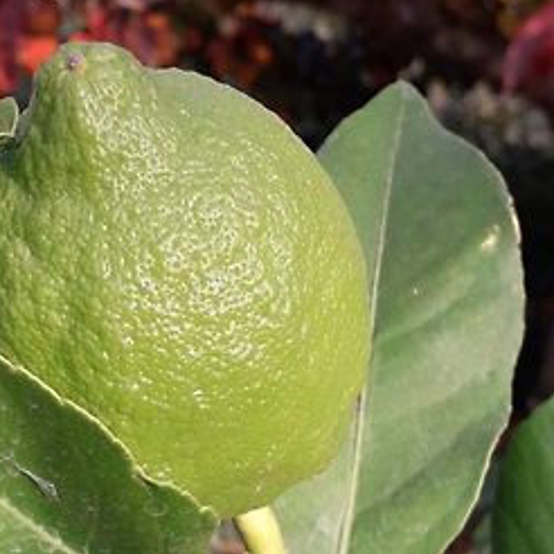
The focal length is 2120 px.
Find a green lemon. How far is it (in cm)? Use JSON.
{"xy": [172, 275], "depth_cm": 28.9}
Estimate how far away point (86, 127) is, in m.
0.28
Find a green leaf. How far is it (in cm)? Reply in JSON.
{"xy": [413, 363], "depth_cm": 39.4}
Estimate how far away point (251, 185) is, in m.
0.29
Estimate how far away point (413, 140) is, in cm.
40.8
